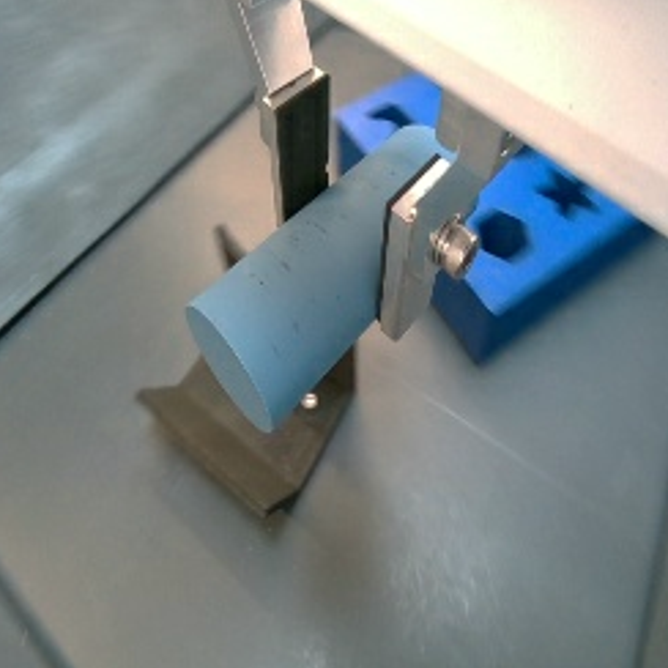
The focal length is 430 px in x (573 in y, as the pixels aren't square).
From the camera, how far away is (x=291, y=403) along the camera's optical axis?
121 mm

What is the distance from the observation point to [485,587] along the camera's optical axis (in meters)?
0.263

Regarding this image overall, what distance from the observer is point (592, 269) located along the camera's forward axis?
1.155ft

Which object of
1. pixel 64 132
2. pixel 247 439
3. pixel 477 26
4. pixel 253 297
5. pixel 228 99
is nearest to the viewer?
pixel 477 26

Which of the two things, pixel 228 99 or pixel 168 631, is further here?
pixel 228 99

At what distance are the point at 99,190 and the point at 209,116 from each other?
141 mm

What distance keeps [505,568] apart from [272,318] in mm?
228

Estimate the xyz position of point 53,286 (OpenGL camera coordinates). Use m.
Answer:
(-0.267, 0.034, -0.400)

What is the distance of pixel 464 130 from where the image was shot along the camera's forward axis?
0.100 m

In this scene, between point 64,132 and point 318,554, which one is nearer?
point 318,554

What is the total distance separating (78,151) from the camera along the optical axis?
0.418m

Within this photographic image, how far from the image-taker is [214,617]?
262 mm

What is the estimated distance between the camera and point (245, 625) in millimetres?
260

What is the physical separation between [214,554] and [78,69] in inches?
15.19

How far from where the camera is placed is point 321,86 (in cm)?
13.0

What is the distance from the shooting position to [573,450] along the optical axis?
30.1 cm

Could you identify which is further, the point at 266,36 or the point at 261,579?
the point at 261,579

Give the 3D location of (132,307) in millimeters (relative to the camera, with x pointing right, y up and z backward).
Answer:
(-183, 18, -384)

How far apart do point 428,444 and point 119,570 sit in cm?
22.1

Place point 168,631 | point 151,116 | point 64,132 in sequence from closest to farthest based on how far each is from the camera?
point 168,631
point 64,132
point 151,116

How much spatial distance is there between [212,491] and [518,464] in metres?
0.216

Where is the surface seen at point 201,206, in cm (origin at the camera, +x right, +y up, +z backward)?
(-13.8, 10.0, -44.4)

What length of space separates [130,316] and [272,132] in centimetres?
30.2
